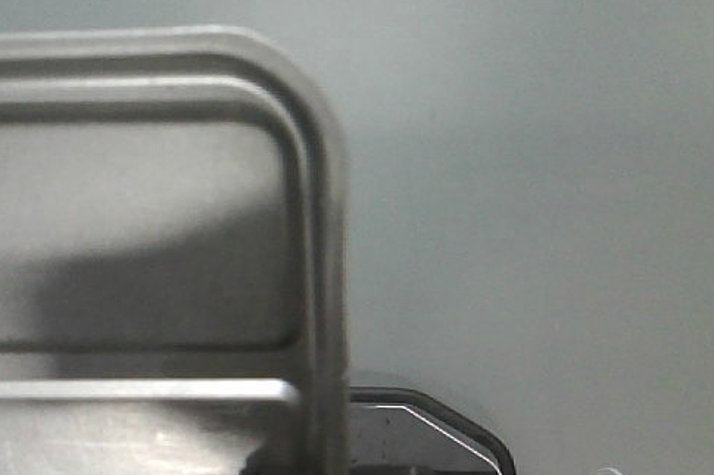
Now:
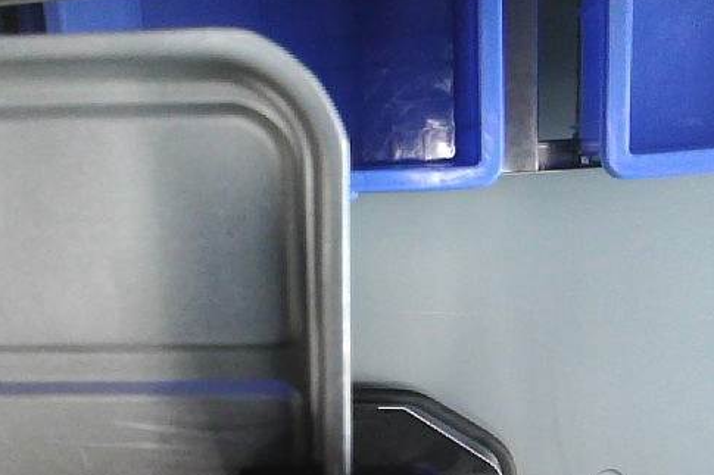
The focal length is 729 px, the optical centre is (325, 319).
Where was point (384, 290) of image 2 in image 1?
[379, 287]
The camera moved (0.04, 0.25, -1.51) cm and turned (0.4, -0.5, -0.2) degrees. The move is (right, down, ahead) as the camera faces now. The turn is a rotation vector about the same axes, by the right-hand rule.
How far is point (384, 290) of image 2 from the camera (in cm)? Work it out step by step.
In image 1: (379, 287)
Lens distortion: small
Without the rotation = (379, 287) rotated by (-0.4, 0.5, 0.2) degrees = (385, 292)
Parallax in y = 292 - 290 = 2 px, too small to triangulate
Depth by eye ≈ 101.0 cm
